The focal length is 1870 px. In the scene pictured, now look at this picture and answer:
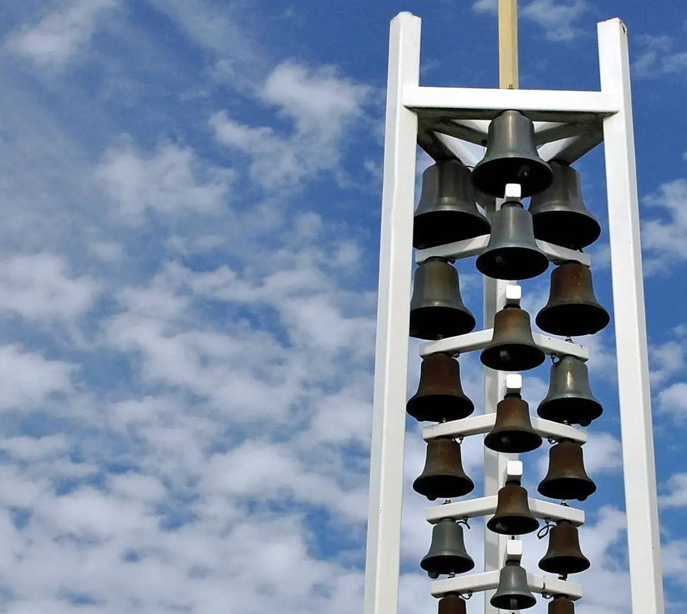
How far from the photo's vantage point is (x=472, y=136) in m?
15.1

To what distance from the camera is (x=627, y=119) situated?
581 inches

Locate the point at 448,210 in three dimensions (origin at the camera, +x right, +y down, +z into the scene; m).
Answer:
(0.84, -0.77, 15.00)

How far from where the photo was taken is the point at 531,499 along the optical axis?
1533 centimetres

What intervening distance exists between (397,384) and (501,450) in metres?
1.47

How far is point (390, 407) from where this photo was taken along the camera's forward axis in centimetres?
1381

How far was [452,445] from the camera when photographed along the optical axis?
1587 centimetres

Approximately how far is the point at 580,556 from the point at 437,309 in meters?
2.41

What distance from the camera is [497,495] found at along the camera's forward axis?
1583cm

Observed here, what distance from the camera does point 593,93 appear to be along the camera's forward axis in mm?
14768

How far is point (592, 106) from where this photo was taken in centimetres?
1468

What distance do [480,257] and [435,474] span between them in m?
2.20

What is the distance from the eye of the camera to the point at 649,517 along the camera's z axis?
1342 centimetres

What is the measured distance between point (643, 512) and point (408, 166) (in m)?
3.23

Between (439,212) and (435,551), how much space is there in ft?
9.88

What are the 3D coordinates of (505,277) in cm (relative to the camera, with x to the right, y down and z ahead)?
(129, -24, 1491)

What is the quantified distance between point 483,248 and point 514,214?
788 millimetres

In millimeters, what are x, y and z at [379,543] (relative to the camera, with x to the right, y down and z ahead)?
(256, 1679, 13258)
